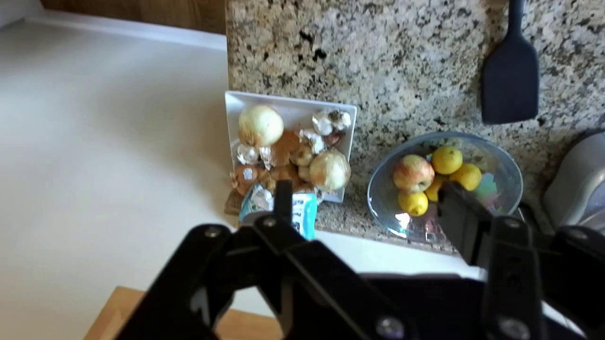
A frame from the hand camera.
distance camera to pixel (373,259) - 805 mm.
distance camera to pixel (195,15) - 1422 mm.
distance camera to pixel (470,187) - 738 mm.
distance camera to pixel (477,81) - 643 mm.
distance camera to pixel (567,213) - 711 mm.
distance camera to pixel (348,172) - 775 mm.
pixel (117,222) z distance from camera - 820 mm.
